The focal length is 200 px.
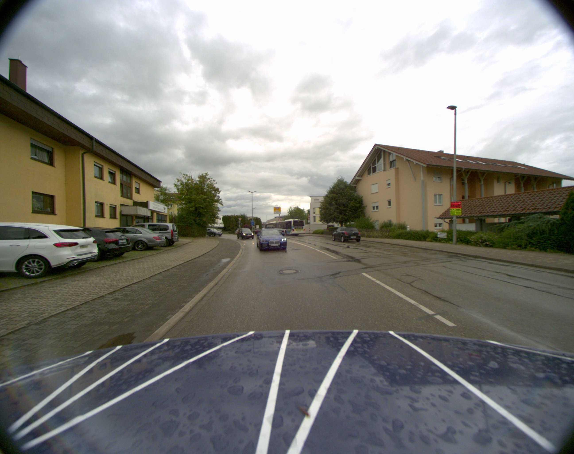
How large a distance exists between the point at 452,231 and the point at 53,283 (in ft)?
70.2

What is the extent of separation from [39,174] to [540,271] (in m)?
22.6

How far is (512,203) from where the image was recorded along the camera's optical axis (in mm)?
13210

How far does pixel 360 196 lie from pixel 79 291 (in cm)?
3385

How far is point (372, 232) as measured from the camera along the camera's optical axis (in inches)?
919

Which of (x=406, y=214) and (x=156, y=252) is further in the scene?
(x=406, y=214)

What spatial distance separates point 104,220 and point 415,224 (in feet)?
101

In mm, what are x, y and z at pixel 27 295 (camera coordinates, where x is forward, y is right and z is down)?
(4931, -6386, 1616)

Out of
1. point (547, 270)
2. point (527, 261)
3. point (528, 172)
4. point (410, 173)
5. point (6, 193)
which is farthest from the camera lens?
point (528, 172)

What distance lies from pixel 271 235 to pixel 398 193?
20.1 meters

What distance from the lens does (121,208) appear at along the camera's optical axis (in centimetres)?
1702

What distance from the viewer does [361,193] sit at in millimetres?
33091

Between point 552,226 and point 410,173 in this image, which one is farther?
point 410,173

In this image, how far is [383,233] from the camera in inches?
876

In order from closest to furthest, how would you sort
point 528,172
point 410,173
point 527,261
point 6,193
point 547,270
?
point 547,270
point 527,261
point 6,193
point 410,173
point 528,172

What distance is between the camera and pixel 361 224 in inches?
1129

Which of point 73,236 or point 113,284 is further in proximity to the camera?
point 73,236

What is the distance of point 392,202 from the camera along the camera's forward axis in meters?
27.2

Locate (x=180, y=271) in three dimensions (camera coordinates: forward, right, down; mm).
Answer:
(7844, -4192, 1635)

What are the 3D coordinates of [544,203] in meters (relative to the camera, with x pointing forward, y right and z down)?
(11.76, 14.97, -1.52)

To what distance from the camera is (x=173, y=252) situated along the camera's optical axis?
42.9 ft

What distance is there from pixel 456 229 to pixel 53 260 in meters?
21.5

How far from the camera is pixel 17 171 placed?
9.83 m
